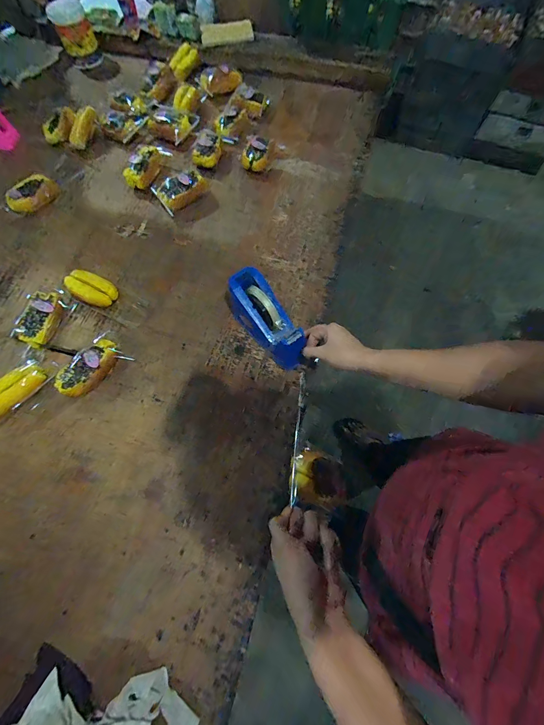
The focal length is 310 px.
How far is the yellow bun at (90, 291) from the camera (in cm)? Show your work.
Endpoints: (65, 277), (116, 301)
Actual size ≈ 12.7 cm
Size in pixels = √((116 − 65)² + (301 − 277)²) = 56 px
Distance = focal length × actual size ÷ size in pixels = 310 × 12.7 ÷ 56 = 70.3 cm
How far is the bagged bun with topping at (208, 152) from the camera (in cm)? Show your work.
Endpoints: (207, 129), (207, 170)
Actual size ≈ 11.2 cm
Size in pixels = 170 − 129 = 41 px
Distance = focal length × actual size ÷ size in pixels = 310 × 11.2 ÷ 41 = 84.7 cm
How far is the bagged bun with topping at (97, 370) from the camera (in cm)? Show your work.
Endpoints: (57, 391), (117, 347)
Actual size ≈ 15.1 cm
Size in pixels = √((117 − 57)² + (391 − 347)²) = 74 px
Distance = focal length × actual size ÷ size in pixels = 310 × 15.1 ÷ 74 = 63.3 cm
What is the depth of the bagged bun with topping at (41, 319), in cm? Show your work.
Endpoints: (56, 292), (28, 345)
Actual size ≈ 12.8 cm
Size in pixels = √((56 − 28)² + (345 − 292)²) = 60 px
Distance = focal length × actual size ÷ size in pixels = 310 × 12.8 ÷ 60 = 66.1 cm
